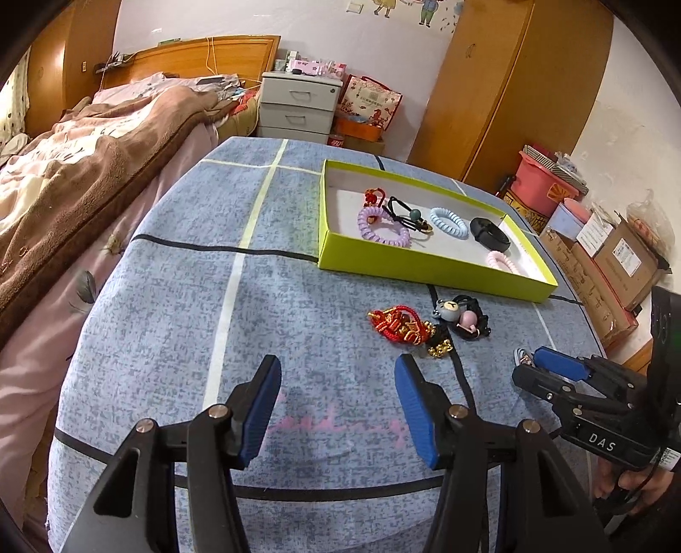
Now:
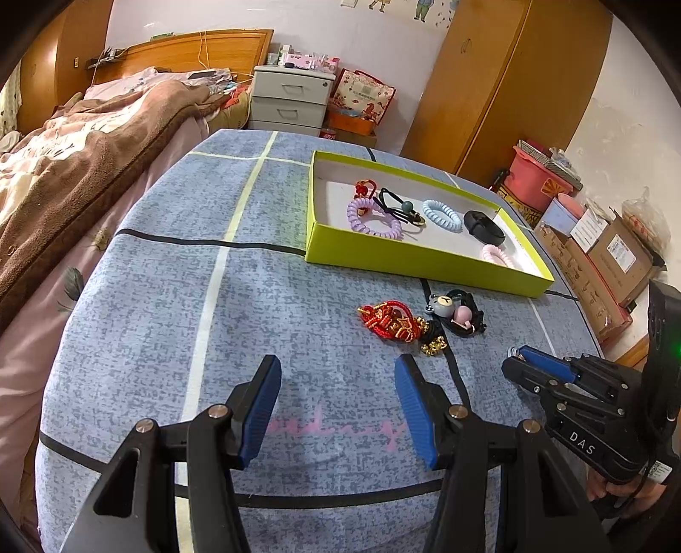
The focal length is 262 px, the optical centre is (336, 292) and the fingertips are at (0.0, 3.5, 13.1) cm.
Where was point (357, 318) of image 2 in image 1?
[368, 322]
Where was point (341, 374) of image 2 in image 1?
[353, 375]
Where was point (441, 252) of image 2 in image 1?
[447, 258]
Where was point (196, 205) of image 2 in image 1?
[211, 212]
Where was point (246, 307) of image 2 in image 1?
[262, 311]
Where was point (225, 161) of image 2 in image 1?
[238, 169]
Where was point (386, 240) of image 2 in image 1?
[395, 248]
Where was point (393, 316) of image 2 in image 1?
[401, 320]
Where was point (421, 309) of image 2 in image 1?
[428, 313]
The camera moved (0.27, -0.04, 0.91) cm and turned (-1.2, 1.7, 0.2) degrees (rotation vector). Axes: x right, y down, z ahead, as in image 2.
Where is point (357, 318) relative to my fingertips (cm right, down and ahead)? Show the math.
In image 1: (368, 322)
Lens distortion: small
With the camera's turn undone = (368, 322) rotated by (1.2, -1.7, -0.2) degrees = (360, 316)
Shift in x = 360 - 357 = 3 px, too small to triangulate
Estimated depth ~ 16.7 cm
Right of the camera = (x - centre x) * depth / focal length = (357 - 336) * 16.7 / 262 = 1.3 cm
Down from the camera = (y - centre y) * depth / focal length = (318 - 292) * 16.7 / 262 = 1.7 cm
Offset = (right, down, depth) - fingertips = (1.3, 1.7, 16.7) - (0.0, 3.5, 13.1) = (1.3, -1.8, 3.6) cm
Between the fingers? no
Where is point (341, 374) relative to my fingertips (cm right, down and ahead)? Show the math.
In image 1: (353, 375)
Lens distortion: small
With the camera's turn undone = (353, 375) rotated by (1.2, -1.7, -0.2) degrees = (345, 369)
Shift in y = 369 - 374 = -5 px, too small to triangulate
Estimated depth ~ 14.0 cm
Right of the camera = (x - centre x) * depth / focal length = (341 - 336) * 14.0 / 262 = 0.3 cm
Down from the camera = (y - centre y) * depth / focal length = (374 - 292) * 14.0 / 262 = 4.4 cm
Offset = (right, down, depth) - fingertips = (0.3, 4.4, 14.0) - (0.0, 3.5, 13.1) = (0.3, 0.9, 0.9) cm
Between the fingers? maybe
